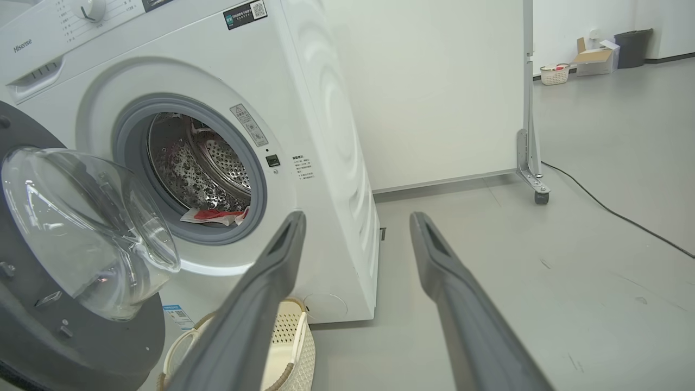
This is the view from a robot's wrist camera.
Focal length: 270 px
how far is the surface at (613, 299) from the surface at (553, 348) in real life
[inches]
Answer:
Roughly 7.2 in.
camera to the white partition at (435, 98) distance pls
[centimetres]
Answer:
Roughly 95.8 cm.
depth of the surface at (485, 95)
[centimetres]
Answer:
Roughly 93.4 cm.
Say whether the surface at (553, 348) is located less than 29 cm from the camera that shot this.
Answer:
No.
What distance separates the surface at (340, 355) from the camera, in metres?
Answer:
Roughly 0.592 m.
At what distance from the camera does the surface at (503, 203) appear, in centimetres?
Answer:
Roughly 93.8 cm.
